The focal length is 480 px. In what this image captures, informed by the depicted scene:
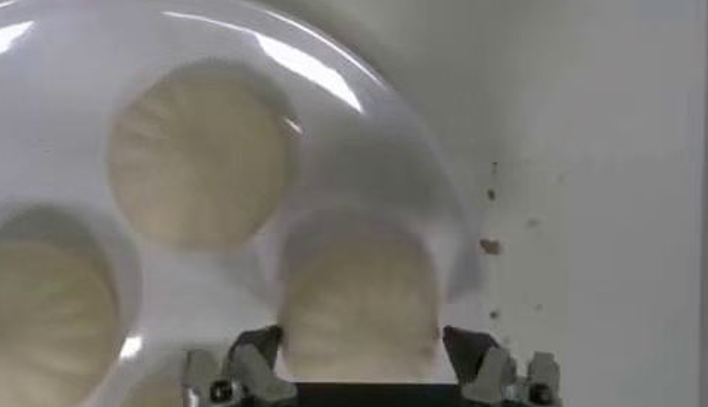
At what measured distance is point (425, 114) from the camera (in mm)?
266

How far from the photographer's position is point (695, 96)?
31.0 centimetres

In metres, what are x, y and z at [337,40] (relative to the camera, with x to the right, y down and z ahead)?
(-0.009, -0.085, 0.256)

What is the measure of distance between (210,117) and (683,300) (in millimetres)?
303

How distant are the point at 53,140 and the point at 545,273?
0.264 meters

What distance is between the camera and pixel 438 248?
0.849 ft

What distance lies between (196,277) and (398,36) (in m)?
0.165

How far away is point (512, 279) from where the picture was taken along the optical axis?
0.276m

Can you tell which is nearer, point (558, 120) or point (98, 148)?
point (98, 148)

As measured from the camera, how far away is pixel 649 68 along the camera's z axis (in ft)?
0.993

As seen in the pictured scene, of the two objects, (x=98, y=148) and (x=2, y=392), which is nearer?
(x=2, y=392)

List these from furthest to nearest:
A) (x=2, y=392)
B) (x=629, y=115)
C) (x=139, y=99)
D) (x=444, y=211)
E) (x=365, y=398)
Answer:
(x=629, y=115) → (x=444, y=211) → (x=139, y=99) → (x=2, y=392) → (x=365, y=398)

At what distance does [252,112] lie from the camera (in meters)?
0.228

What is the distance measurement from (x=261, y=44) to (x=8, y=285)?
6.02 inches

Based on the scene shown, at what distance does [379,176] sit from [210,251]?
9.3cm

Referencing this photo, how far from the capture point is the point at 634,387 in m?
0.294

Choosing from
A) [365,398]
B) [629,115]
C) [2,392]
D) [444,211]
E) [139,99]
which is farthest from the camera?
[629,115]

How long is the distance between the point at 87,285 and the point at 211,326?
2.41 inches

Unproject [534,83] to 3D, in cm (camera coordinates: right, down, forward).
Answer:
(10.4, -6.9, 28.4)

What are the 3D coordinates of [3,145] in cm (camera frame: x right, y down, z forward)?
(-15.4, -2.6, 20.8)

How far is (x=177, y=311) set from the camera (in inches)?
9.03

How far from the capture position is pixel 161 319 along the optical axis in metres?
0.228
